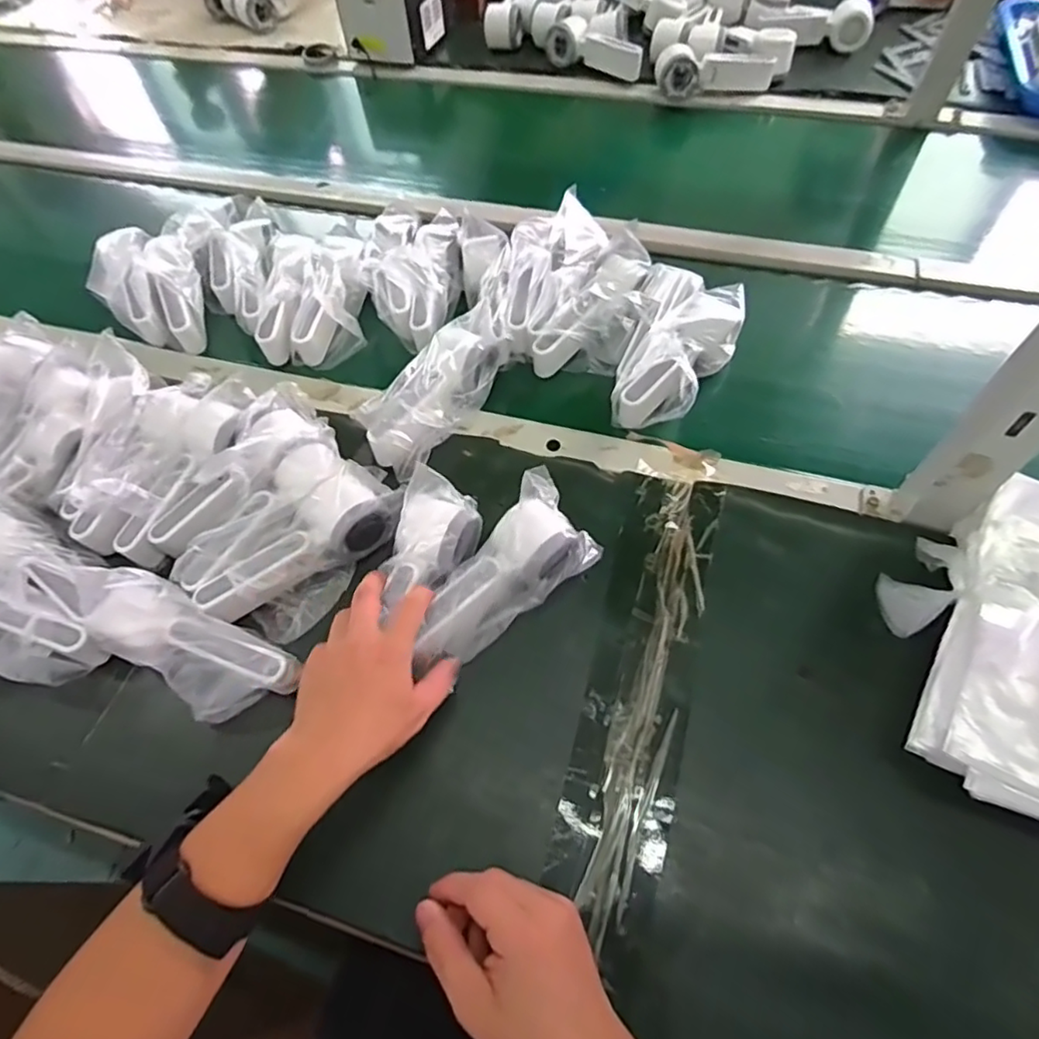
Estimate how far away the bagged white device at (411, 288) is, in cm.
68.6
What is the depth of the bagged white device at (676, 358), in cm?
60.3
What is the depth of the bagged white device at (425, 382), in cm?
58.8
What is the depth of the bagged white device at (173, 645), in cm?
47.0
